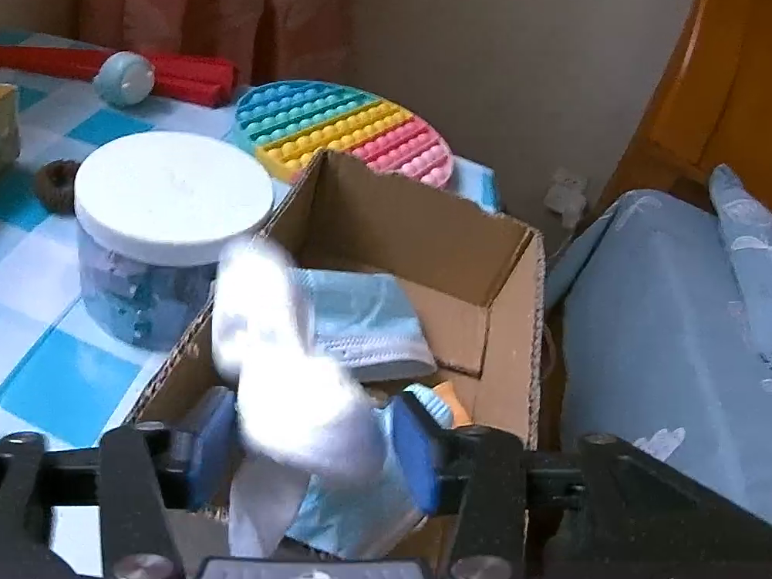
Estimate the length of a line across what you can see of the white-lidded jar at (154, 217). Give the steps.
True span: about 11.0 cm
Endpoints: (88, 310), (211, 138)
Span in pixels = sqrt((211 - 88)^2 + (310 - 138)^2) = 211 px
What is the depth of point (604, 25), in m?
0.952
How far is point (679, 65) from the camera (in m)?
0.824
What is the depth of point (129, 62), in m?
0.428
